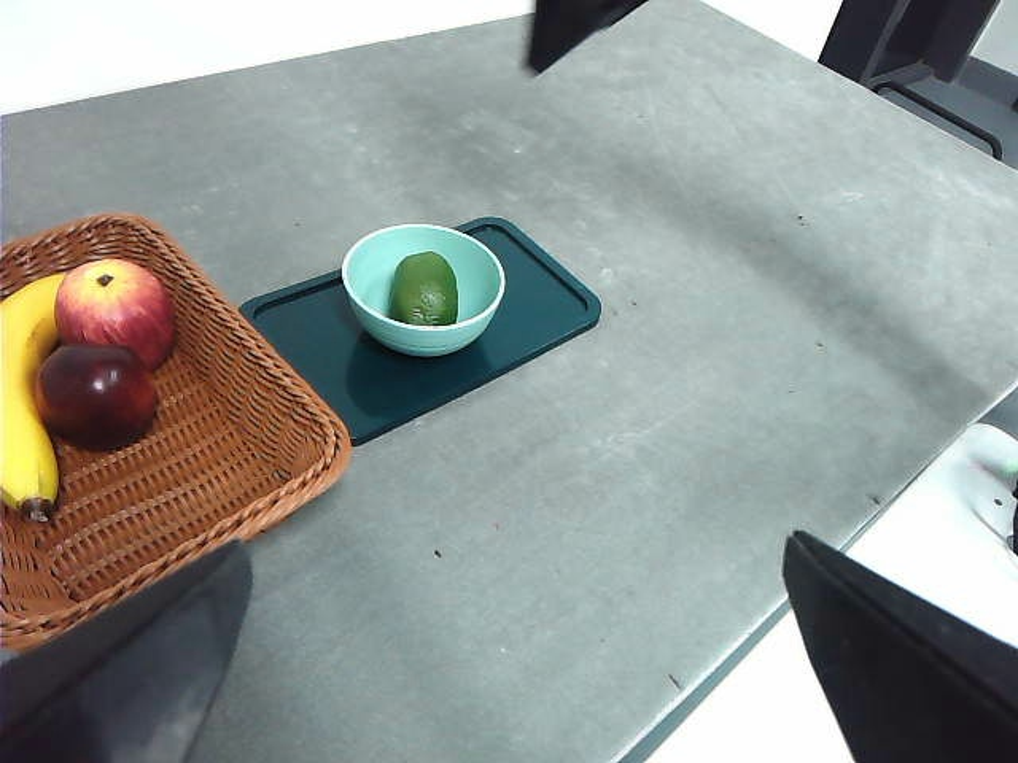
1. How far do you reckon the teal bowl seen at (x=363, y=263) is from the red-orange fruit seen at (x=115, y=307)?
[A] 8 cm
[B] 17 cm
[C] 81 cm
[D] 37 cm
B
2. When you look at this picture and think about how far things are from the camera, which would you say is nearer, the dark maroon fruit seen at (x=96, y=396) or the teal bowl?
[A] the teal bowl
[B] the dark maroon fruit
B
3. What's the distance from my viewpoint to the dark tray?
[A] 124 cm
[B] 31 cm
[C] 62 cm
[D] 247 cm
C
